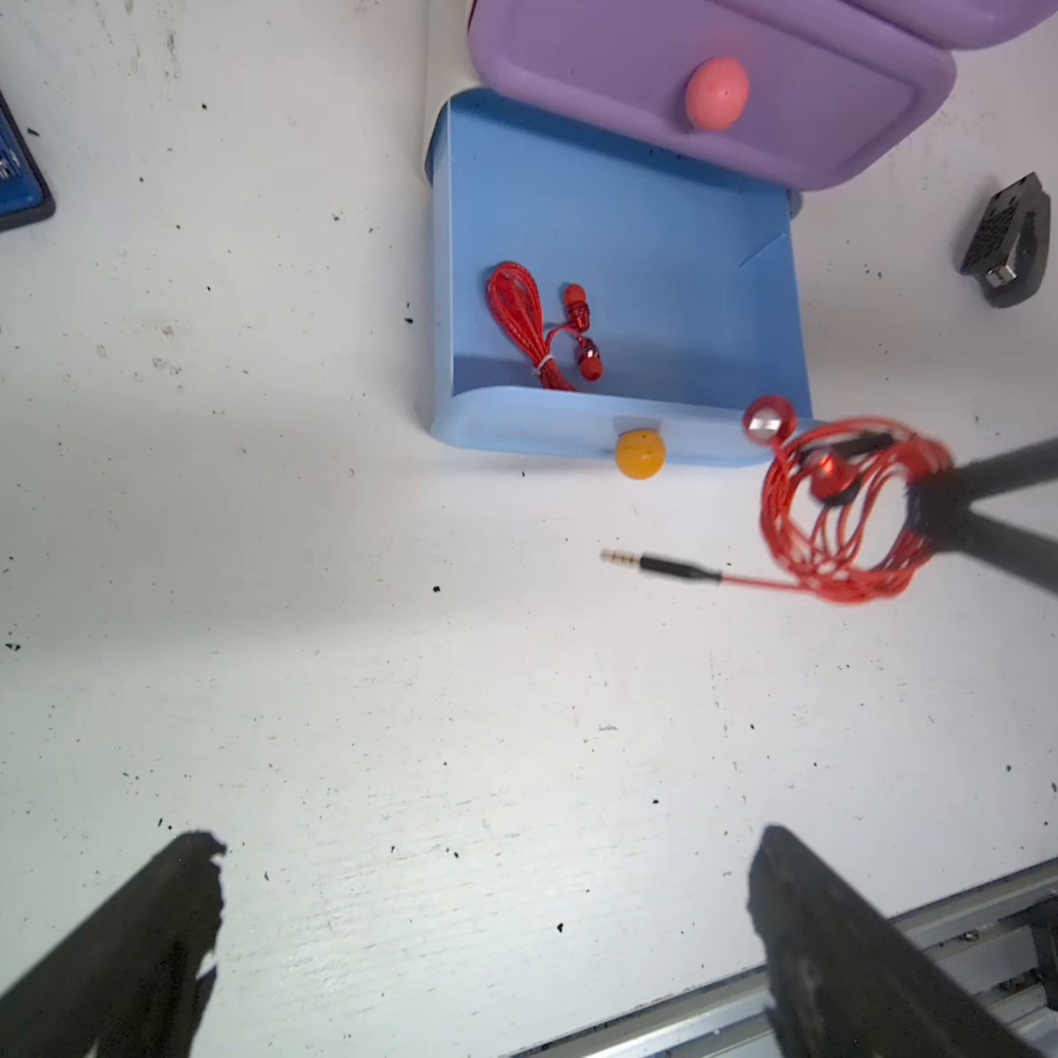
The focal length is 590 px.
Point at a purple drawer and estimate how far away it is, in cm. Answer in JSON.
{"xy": [599, 60], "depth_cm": 23.2}
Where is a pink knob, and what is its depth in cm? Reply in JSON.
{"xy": [718, 93], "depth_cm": 23.3}
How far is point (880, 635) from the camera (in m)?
0.364
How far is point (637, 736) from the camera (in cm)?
29.9
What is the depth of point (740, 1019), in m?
0.290
